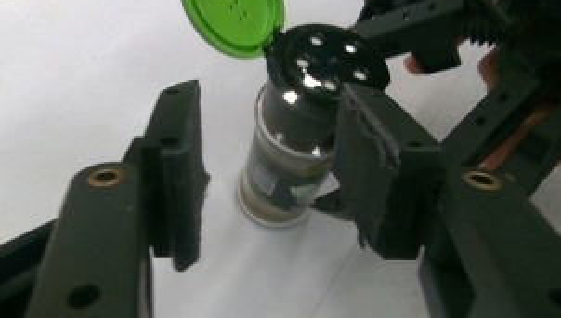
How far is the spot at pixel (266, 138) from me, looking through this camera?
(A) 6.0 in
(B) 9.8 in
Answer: A
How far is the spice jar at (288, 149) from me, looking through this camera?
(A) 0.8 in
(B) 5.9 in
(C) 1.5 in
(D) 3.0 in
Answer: B
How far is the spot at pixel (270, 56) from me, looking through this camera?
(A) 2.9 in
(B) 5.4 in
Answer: B
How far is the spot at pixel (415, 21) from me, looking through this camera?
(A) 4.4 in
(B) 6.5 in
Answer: B
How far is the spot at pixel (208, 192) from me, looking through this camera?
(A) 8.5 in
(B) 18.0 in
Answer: A
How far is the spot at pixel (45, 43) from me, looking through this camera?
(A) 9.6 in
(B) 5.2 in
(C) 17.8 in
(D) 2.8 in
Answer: A
